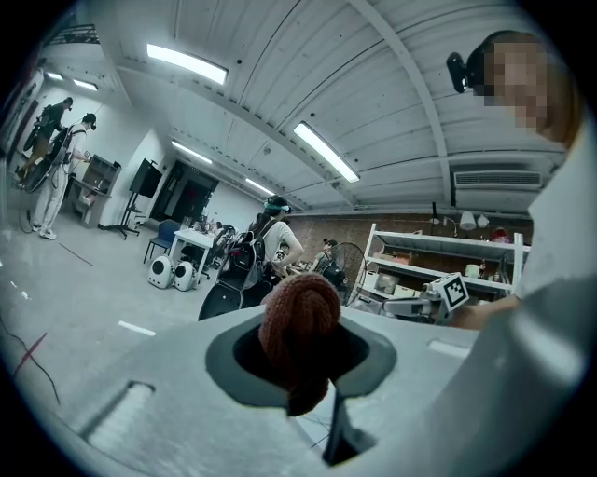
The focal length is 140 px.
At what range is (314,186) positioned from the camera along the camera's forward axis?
347.6cm

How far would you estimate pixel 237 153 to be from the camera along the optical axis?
3134mm

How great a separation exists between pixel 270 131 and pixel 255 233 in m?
1.905

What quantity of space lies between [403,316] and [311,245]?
396.7 centimetres

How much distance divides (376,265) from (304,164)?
7.584 feet

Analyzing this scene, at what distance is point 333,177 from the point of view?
2.828 metres

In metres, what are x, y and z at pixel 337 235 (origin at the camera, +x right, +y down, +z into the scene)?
(1.009, 0.008, 3.595)

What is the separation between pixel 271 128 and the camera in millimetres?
1998

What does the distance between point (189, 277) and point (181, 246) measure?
2.283 feet

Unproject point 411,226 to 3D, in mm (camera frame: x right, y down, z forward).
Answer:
(2084, -149, 2184)

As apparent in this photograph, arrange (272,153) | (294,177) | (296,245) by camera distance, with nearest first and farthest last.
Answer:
(296,245) → (272,153) → (294,177)

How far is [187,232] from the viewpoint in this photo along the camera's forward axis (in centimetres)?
213.3

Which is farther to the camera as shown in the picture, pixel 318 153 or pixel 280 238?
pixel 318 153

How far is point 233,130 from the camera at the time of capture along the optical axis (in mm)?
2327

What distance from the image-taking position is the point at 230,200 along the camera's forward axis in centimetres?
467.8

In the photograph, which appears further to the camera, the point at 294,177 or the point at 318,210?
the point at 318,210

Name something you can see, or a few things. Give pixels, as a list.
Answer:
- cloth [300,317]

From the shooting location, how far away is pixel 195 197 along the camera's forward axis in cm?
407.0
